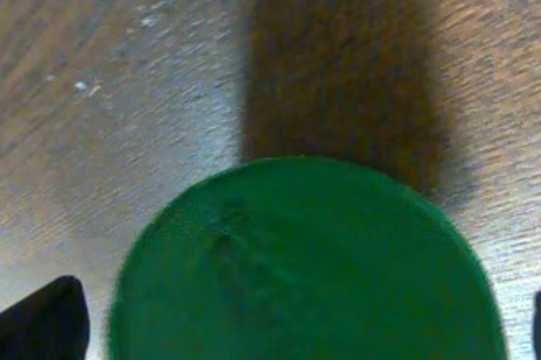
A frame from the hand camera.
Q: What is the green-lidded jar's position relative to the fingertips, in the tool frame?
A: 0.0 centimetres right, 0.4 centimetres up, 0.1 centimetres back
